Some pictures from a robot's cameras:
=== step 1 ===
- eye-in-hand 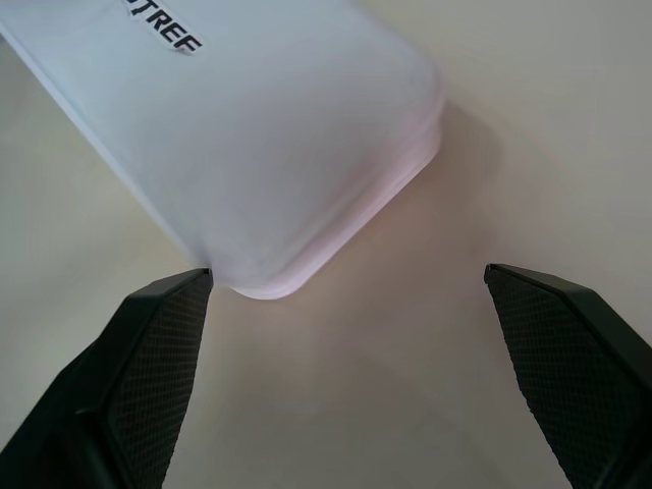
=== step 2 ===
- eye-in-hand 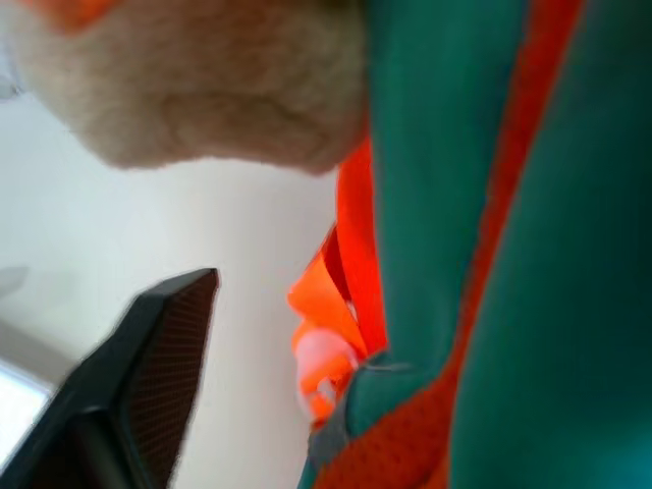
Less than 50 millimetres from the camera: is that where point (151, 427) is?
no
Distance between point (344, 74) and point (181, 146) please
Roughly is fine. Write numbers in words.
thirty millimetres
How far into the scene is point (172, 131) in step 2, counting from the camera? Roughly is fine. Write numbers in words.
sixty-six millimetres
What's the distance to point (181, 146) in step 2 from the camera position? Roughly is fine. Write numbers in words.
sixty-nine millimetres
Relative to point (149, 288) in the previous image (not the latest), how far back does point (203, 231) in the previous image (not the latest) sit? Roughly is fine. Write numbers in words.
twenty millimetres
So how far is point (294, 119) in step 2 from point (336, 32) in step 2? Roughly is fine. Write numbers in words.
fourteen millimetres
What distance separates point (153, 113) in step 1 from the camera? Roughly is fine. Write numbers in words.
one hundred sixteen millimetres
